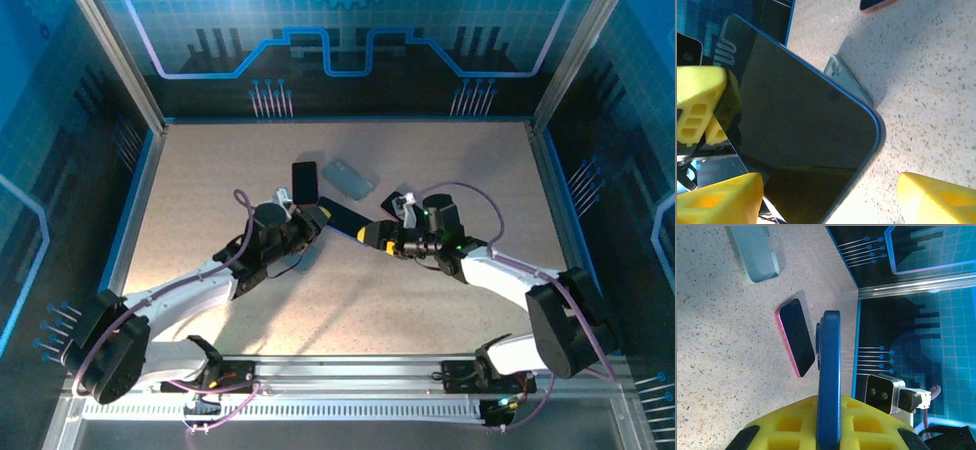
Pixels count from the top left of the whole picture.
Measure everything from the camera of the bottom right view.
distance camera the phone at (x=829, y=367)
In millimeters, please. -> 69 millimeters
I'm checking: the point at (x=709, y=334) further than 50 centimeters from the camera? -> no
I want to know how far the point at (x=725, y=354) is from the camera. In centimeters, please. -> 23.1 centimeters
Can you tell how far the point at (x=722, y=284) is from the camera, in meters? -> 0.230 meters
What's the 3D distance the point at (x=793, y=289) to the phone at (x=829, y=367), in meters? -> 0.326 meters
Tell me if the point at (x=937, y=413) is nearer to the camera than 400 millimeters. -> no
